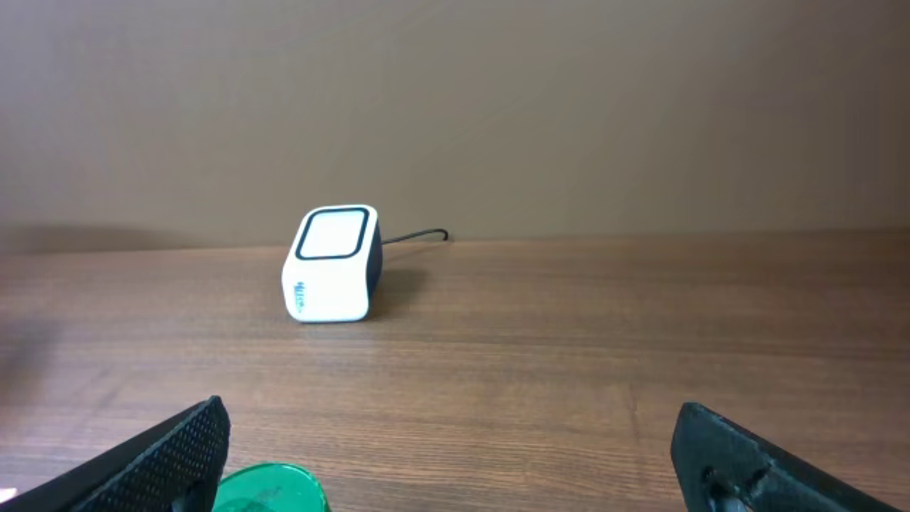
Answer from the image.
The green-lidded jar lies roughly 15.7 cm from the fingertips.
